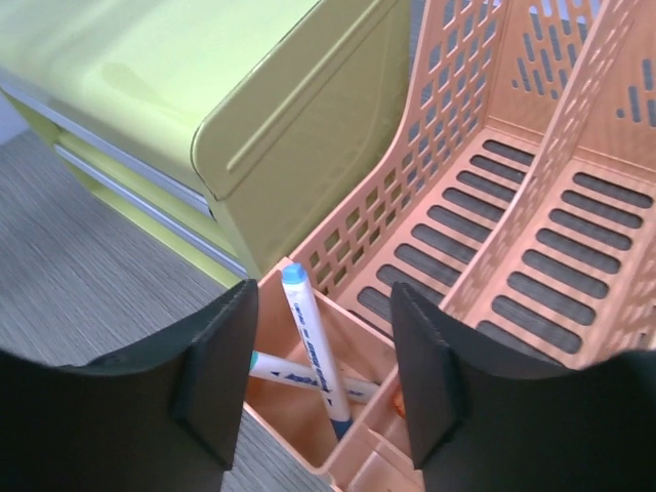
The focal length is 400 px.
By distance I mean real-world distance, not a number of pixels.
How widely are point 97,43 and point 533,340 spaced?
0.293 metres

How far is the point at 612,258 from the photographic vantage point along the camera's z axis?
282mm

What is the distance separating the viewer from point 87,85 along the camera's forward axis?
0.560 feet

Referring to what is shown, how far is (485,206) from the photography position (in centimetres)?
32.2

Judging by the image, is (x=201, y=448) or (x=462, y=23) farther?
(x=462, y=23)

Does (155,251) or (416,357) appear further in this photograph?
(155,251)

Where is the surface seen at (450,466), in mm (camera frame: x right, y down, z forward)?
(23, 42, 75)

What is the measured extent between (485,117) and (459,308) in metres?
0.204

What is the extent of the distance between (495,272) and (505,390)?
0.254 metres

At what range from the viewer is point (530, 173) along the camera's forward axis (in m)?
0.209

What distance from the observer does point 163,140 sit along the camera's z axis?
14.9 cm

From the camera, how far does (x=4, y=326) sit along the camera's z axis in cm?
32.6

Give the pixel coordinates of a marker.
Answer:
[309,350]

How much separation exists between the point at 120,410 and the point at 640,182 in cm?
38.2

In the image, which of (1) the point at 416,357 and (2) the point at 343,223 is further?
(2) the point at 343,223

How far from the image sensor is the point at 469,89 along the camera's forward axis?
299mm

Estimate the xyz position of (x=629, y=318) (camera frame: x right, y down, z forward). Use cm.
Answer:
(17.4, 4.2, 23.0)

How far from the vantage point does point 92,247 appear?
1.193 feet
